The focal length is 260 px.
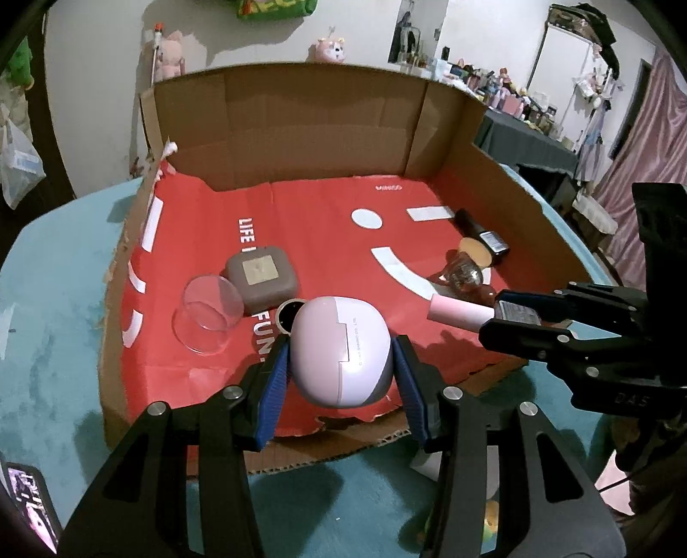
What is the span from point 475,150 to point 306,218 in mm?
227

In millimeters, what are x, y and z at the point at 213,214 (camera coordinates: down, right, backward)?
(-58, -125, -233)

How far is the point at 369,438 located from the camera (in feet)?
0.36

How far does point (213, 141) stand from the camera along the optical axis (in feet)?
0.71

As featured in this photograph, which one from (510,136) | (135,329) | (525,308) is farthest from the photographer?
(510,136)

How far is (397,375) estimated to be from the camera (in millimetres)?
101

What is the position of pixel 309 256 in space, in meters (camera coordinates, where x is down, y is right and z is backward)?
(-0.015, -0.027, -0.220)

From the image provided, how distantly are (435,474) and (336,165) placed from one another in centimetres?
30.9

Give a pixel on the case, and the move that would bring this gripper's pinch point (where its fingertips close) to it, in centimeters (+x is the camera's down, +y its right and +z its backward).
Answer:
(341, 349), offset (-0.6, 0.0, 3.2)

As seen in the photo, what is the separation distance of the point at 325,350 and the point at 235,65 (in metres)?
0.24

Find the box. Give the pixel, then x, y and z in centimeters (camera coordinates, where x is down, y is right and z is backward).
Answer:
(326, 125), at (-15.7, -1.5, -24.7)

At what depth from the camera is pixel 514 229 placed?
0.25 meters

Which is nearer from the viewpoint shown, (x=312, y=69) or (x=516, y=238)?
(x=312, y=69)

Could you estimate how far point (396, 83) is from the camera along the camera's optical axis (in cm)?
22.4

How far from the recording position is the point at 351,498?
0.11 meters

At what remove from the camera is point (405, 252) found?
0.24 m

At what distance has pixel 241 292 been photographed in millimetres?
167

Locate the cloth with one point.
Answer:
(47,344)

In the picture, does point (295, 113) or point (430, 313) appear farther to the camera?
point (295, 113)

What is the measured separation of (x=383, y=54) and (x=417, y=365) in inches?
59.34
